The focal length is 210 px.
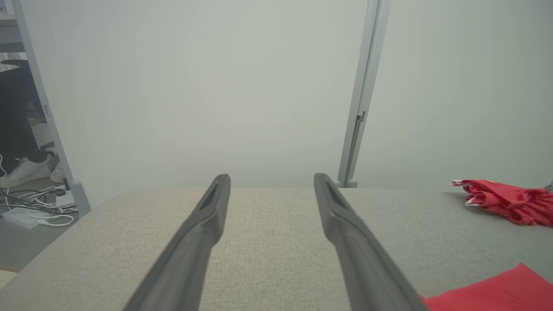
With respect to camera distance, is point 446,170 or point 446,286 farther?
point 446,170

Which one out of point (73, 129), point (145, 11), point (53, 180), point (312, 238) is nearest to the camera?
point (312, 238)

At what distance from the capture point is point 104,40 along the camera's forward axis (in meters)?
0.589

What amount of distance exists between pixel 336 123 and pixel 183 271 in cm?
73.2

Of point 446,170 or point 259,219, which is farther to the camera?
point 446,170

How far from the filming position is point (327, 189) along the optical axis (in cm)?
9.0

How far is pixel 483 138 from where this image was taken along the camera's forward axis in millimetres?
782

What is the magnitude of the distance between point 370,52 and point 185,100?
601 mm

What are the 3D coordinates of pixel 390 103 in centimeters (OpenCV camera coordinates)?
(39.7, -21.1, 72.3)

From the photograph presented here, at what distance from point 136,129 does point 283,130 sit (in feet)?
1.592

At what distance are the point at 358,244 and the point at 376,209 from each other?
389 mm

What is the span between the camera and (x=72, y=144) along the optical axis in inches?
27.59

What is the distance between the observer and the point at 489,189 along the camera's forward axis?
0.405 meters

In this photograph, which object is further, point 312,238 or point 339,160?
point 339,160

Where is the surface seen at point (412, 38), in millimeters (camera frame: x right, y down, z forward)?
(433, -396, 649)

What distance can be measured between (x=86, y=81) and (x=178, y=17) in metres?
0.349

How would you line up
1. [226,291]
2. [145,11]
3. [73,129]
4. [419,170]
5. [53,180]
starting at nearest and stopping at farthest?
[226,291] → [145,11] → [73,129] → [419,170] → [53,180]

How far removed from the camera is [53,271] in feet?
0.870

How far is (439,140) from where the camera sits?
2.561 feet

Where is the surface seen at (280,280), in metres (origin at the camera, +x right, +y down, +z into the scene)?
(0.006, 0.142, 0.258)

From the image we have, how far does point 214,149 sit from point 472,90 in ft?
3.040

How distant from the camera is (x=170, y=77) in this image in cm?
63.9

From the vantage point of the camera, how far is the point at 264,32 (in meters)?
0.612
